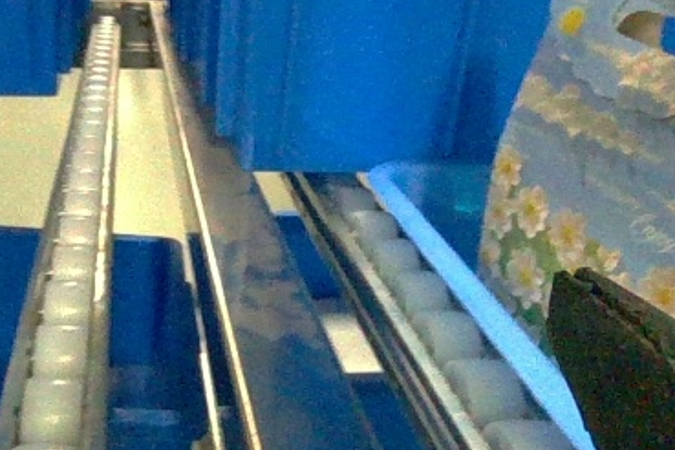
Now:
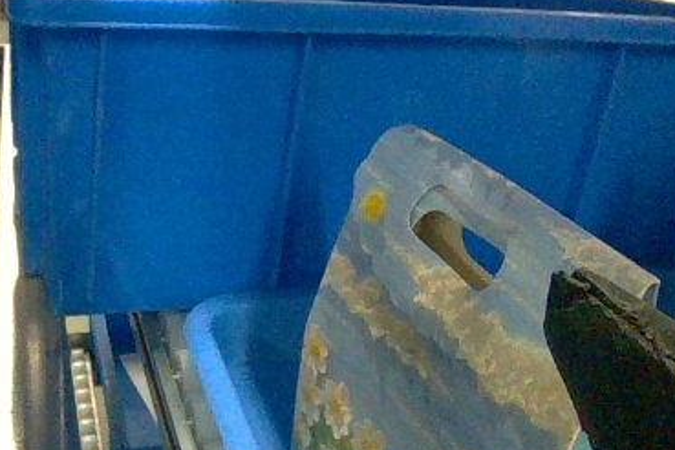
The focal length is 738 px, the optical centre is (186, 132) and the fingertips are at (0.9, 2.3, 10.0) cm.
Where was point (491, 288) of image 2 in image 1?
out of view
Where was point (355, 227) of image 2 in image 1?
[554, 43]
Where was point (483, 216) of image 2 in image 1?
out of view
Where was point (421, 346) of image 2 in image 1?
[624, 128]
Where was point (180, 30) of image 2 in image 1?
out of view
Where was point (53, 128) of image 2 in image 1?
out of view
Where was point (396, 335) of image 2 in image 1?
[596, 127]
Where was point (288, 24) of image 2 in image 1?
out of view
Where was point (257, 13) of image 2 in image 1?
out of view
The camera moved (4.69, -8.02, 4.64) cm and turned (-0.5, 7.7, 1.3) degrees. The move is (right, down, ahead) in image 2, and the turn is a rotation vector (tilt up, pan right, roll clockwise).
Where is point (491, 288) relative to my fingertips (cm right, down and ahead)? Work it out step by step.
Same point in image 1: out of view, so can't triangulate
Depth by eye ≈ 21.9 cm
Right of the camera = (x − centre x) × depth ÷ focal length = (491 − 186) × 21.9 ÷ 738 = 9.1 cm
Down from the camera = (y − centre y) × depth ÷ focal length = (288 − 132) × 21.9 ÷ 738 = 4.6 cm
Offset = (right, down, depth) − fingertips = (9.1, 4.6, 21.9) − (0.9, 2.3, 10.0) = (8.2, 2.3, 11.9) cm
Between the fingers? no
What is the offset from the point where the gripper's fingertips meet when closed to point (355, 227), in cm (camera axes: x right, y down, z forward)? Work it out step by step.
Same point in image 1: (554, 43)
Lens distortion: small
Corrected for the turn = (554, 43) rotated by (0.5, -7.7, -1.3) degrees = (436, 35)
Parallax in y = 35 − 227 = -192 px
Pixels from centre = 35 − 132 = -97 px
Depth = (focal length × move down − pixels from centre × move ahead) ÷ parallax = (738 × (-8.02) − (-97) × 4.64) ÷ (-192) = (-5918.76 − (-450.08)) ÷ (-192) = -5468.68 ÷ (-192) = 28.5 cm
Right of the camera = (x − centre x) × depth ÷ focal length = (355 − 186) × 28.5 ÷ 738 = 6.5 cm
Down from the camera = (y − centre y) × depth ÷ focal length = (227 − 132) × 28.5 ÷ 738 = 3.7 cm
Offset = (right, down, depth) − fingertips = (6.5, 3.7, 28.5) − (0.9, 2.3, 10.0) = (5.6, 1.4, 18.5) cm
Between the fingers? no
